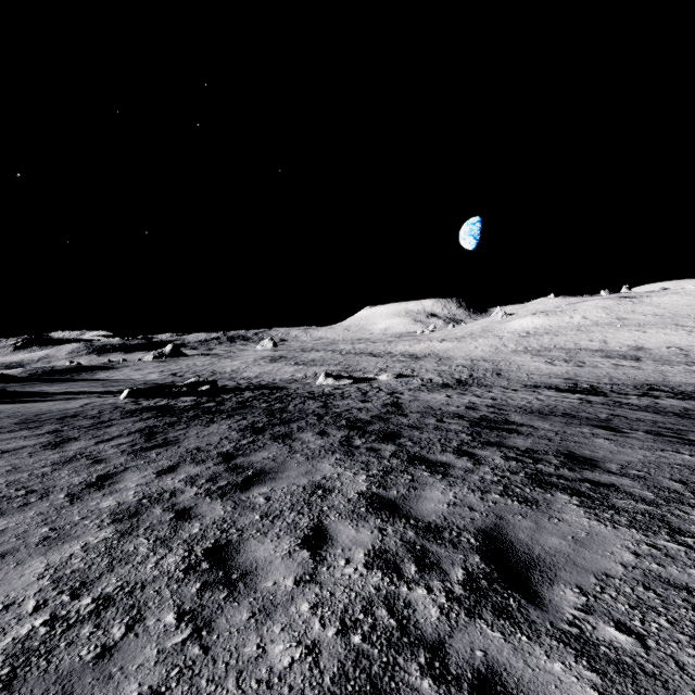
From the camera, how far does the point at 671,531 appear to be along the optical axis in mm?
3572

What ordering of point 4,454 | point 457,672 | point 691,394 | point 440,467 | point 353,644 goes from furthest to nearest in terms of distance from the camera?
point 691,394
point 4,454
point 440,467
point 353,644
point 457,672

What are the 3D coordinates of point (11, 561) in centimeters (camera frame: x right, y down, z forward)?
(-352, 225, 364)

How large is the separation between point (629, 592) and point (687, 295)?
7958 cm

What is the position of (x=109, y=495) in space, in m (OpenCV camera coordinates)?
(-3.72, 2.31, 5.43)

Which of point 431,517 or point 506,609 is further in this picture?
point 431,517

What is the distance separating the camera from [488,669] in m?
2.16

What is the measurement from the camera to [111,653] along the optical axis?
95.6 inches

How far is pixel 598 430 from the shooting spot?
8922 millimetres

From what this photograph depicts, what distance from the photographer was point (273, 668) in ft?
7.42

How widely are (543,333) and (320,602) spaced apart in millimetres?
67565

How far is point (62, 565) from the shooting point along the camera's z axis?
3549mm

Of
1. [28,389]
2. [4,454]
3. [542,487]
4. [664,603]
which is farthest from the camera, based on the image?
[28,389]

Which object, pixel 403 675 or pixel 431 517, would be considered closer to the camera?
pixel 403 675

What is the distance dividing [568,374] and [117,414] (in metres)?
34.3

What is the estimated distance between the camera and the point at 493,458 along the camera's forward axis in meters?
6.57

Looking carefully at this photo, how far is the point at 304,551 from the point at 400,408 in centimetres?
1135

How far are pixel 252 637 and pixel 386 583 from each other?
1.15m

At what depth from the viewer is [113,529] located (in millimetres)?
4305

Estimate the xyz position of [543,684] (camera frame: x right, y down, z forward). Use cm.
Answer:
(115, 198, 204)

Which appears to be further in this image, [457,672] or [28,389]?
[28,389]

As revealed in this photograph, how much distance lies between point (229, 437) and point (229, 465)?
8.95 ft

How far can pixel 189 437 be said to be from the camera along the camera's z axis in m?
9.57
